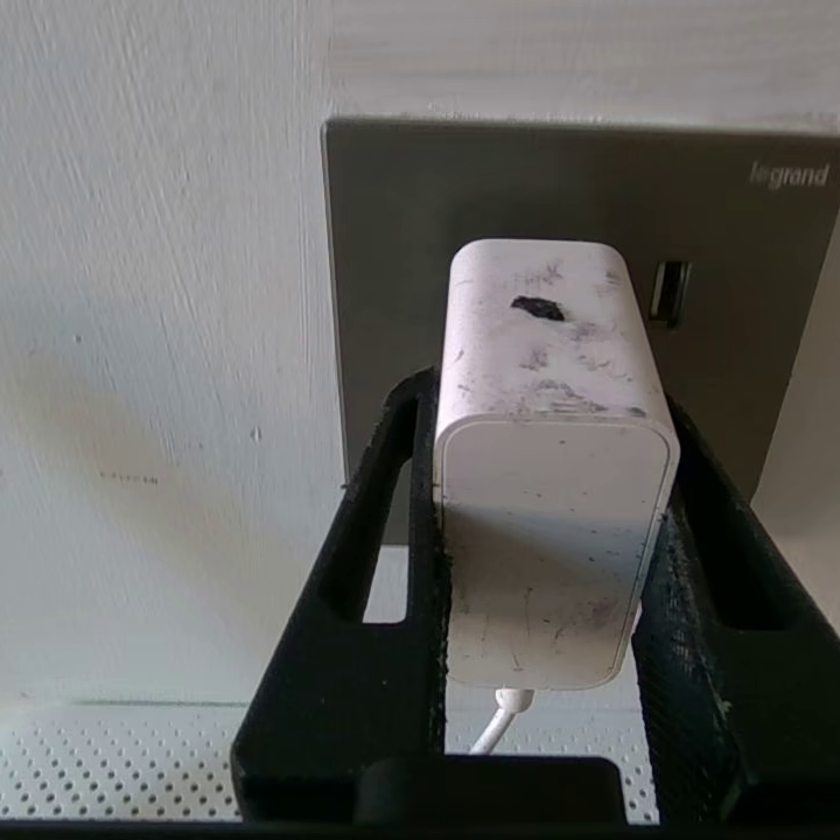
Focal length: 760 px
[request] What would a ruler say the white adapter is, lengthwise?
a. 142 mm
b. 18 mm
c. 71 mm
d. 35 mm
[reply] c
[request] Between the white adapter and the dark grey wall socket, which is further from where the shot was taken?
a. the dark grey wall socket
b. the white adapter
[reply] a
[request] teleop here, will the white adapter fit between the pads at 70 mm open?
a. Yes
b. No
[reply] a
